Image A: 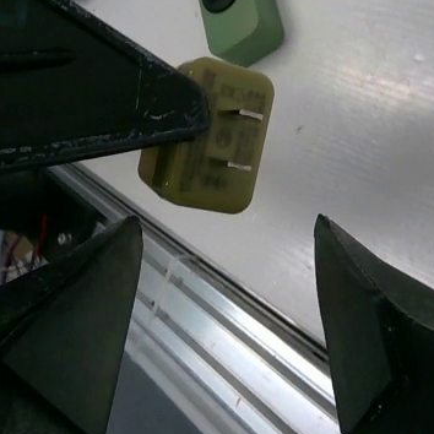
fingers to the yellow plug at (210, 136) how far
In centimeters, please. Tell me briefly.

My estimate: 3.4cm.

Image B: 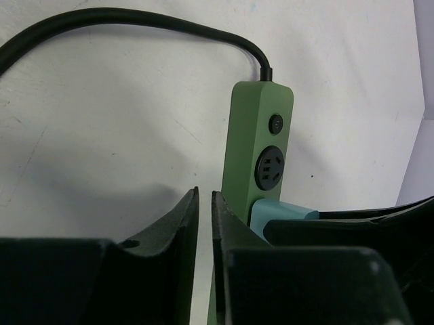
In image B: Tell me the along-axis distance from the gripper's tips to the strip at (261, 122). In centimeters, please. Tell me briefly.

Roughly 6.6cm ahead of the tips.

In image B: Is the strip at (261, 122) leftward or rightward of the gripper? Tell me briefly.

Right, no doubt.

